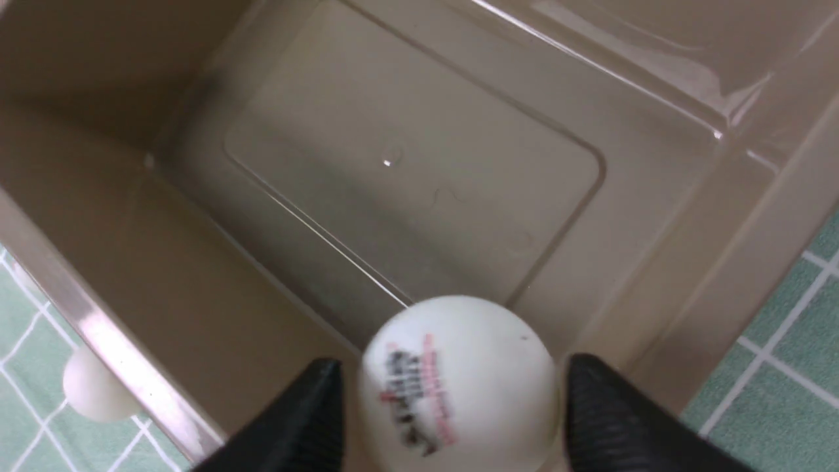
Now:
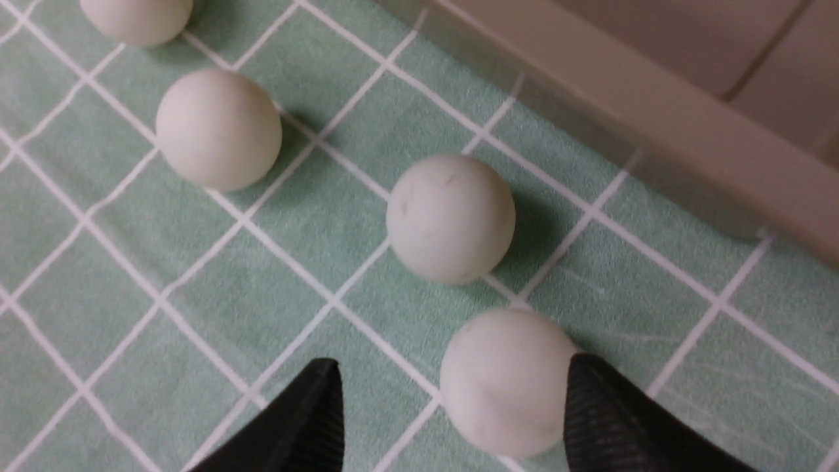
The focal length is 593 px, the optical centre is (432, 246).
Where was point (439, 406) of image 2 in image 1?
out of view
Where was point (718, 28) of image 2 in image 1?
[493, 266]
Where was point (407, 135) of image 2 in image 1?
hidden
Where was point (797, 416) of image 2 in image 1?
out of view
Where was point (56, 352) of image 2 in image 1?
out of view
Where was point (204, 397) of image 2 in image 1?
out of view
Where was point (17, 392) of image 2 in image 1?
out of view
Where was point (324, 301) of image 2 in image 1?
out of view
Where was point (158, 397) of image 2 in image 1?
out of view
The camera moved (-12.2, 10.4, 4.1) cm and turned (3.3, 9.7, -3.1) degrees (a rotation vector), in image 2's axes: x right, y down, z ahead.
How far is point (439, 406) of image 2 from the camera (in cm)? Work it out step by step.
Same point in image 1: out of view, so can't triangulate
Depth ≈ 19.1 cm
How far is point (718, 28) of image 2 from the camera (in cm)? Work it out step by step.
Same point in image 1: (493, 266)
Lens distortion: small
Corrected for the turn = (493, 266) rotated by (-3.3, -9.7, 3.1) degrees = (390, 301)
Shift in x = 390 − 718 = -328 px
Pixels from centre = 390 − 432 = -42 px
Depth = (focal length × move right − pixels from centre × move ahead) / shift = (593 × (-12.2) − (-42) × 4.1) / (-328) = (-7234.6 − (-172.2)) / (-328) = -7062.4 / (-328) = 21.5 cm
